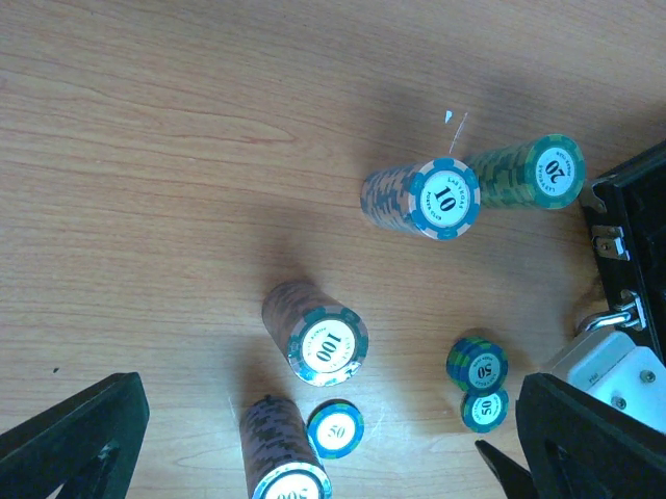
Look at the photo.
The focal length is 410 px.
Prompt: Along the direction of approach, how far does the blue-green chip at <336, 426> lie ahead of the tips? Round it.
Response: 0.12 m

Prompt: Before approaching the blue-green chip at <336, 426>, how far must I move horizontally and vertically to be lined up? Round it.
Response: Right by 0.00 m; down by 0.15 m

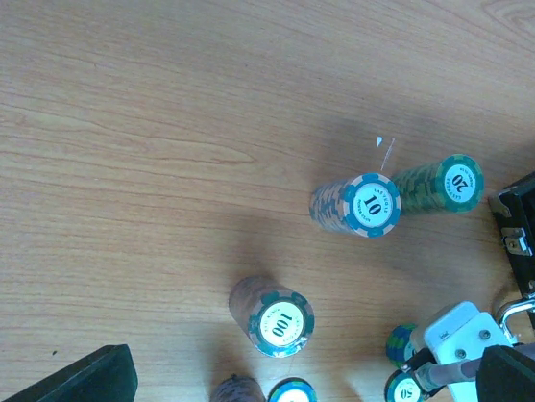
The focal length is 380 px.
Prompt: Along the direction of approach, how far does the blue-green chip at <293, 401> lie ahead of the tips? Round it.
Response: 0.14 m

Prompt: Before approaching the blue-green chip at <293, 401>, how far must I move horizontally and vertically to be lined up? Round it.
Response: Left by 0.01 m; down by 0.17 m

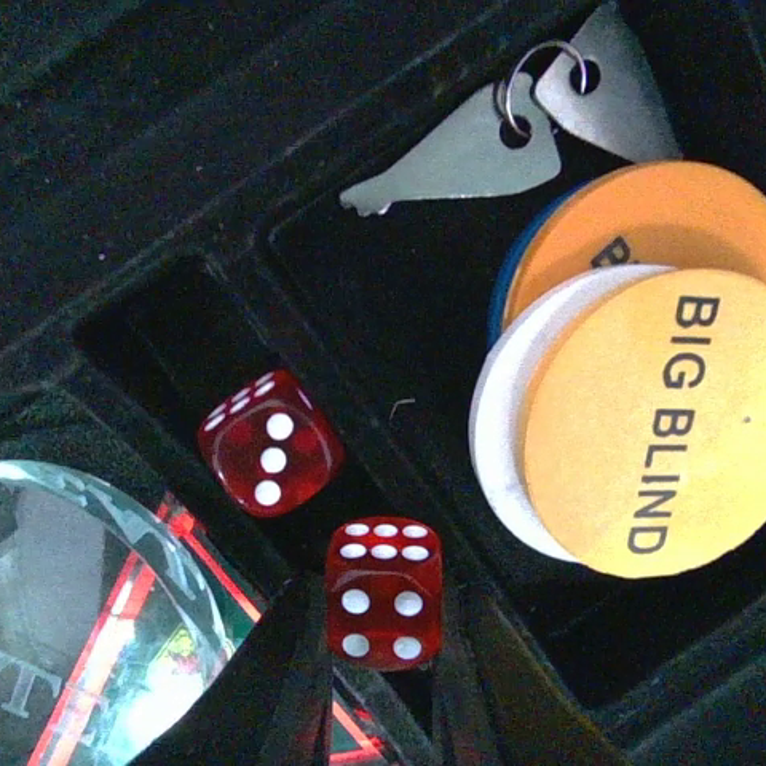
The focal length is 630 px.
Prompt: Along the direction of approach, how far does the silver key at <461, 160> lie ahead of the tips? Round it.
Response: 0.03 m

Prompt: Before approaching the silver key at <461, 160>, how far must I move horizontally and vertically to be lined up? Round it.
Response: Right by 0.01 m; up by 0.06 m

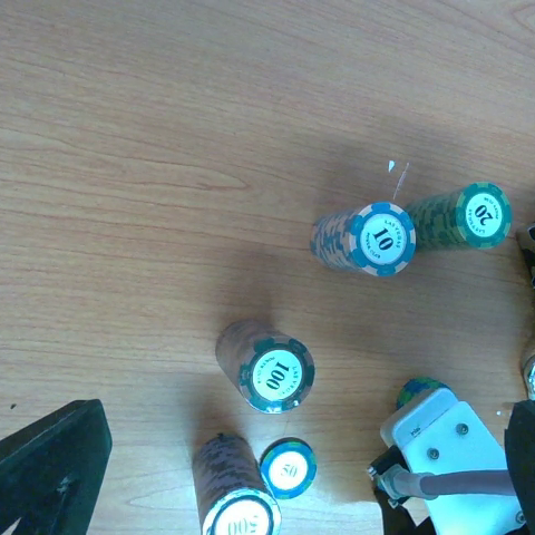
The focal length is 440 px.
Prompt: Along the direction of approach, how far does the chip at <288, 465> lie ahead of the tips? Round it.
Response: 0.14 m

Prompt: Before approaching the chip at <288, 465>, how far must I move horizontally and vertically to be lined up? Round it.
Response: Left by 0.01 m; down by 0.17 m

